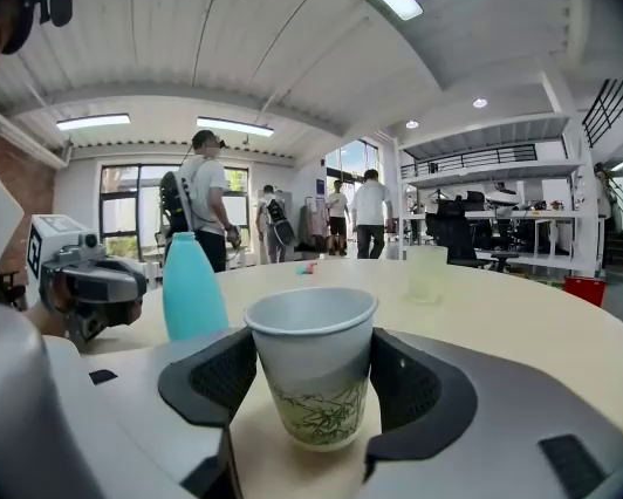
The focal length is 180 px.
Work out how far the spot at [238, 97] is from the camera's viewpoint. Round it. 192 centimeters
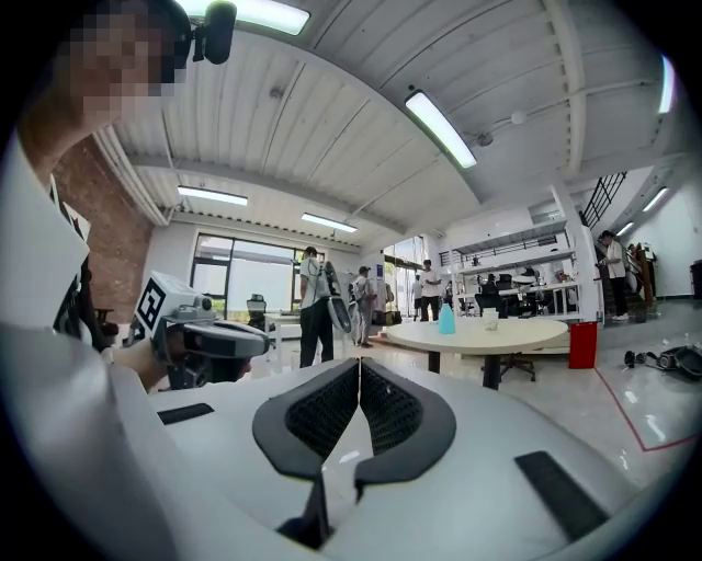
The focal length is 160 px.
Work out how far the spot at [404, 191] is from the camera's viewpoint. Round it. 275 centimeters
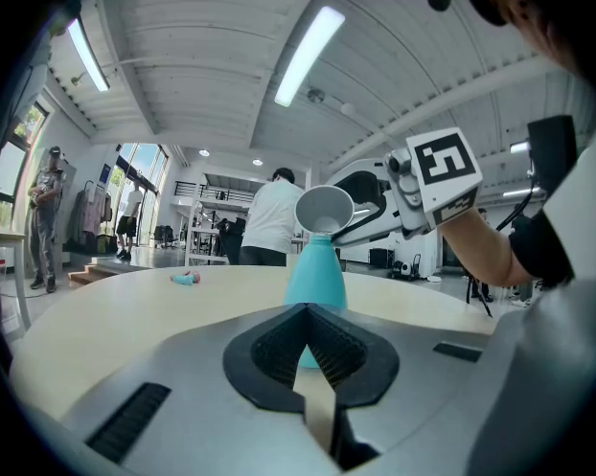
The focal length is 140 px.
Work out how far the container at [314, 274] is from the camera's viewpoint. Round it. 15 centimeters
